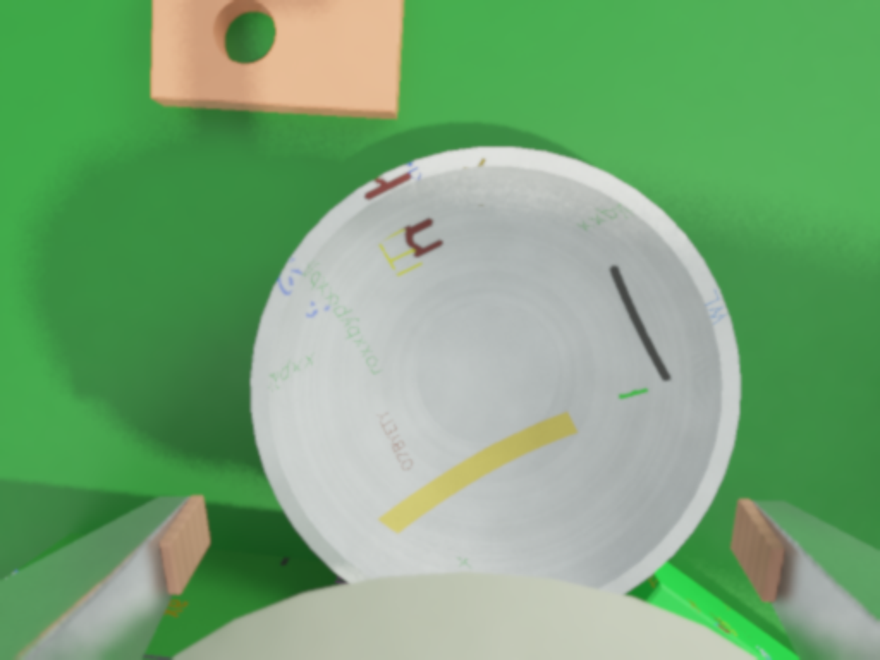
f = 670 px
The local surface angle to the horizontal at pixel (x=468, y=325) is 0°.
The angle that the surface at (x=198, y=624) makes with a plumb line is 0°.
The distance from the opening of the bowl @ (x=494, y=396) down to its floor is 3.6 cm.
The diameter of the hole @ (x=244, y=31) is 1.8 cm.
